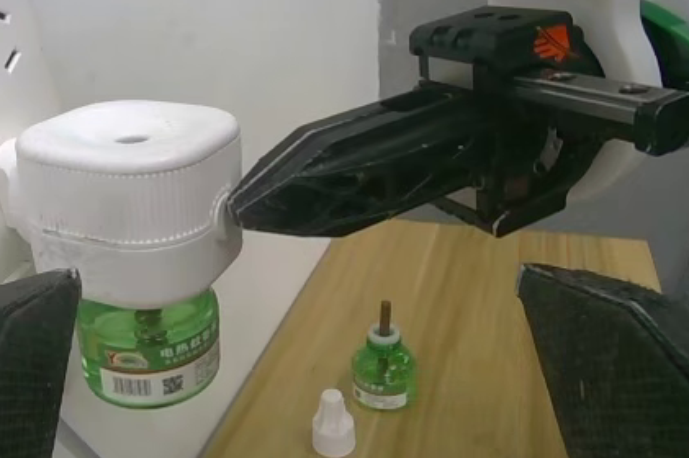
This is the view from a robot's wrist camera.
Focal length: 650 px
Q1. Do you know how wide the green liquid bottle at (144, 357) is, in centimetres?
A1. 3.9 centimetres

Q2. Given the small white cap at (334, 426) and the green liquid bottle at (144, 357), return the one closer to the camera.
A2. the green liquid bottle

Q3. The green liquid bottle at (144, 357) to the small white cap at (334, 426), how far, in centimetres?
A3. 23.4 centimetres

